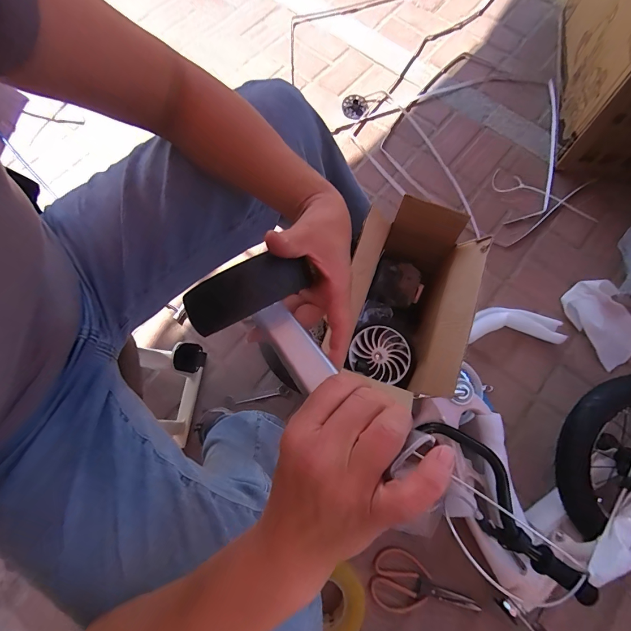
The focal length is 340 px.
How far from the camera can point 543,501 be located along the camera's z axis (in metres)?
0.673

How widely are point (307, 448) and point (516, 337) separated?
75.1 centimetres

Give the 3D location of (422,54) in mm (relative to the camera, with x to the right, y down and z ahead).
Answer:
(330, -804, 1042)

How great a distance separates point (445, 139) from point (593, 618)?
111.7 cm

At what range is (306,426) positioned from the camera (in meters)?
0.205

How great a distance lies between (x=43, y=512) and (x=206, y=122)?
39.6cm

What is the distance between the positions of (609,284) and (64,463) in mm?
1056

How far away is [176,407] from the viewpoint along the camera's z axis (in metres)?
0.741

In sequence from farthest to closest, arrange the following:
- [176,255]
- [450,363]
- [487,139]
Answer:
1. [487,139]
2. [450,363]
3. [176,255]

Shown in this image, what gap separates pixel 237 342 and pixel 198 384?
0.128 m

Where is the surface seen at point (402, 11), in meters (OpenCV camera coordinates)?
(0.274, -0.954, 1.060)

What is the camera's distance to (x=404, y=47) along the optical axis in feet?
3.378

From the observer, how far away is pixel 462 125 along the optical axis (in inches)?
38.55

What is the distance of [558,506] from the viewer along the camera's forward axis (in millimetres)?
651

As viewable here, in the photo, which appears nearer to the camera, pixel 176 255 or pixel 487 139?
pixel 176 255

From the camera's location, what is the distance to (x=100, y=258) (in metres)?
0.400

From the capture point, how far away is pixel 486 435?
2.160 ft

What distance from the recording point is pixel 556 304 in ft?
2.621

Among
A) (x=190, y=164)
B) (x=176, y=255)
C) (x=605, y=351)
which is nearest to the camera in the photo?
(x=190, y=164)

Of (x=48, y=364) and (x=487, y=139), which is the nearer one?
(x=48, y=364)

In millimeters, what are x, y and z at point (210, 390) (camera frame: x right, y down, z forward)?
(-231, 166, 745)

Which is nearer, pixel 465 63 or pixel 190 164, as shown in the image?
pixel 190 164

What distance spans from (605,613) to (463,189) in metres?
0.930
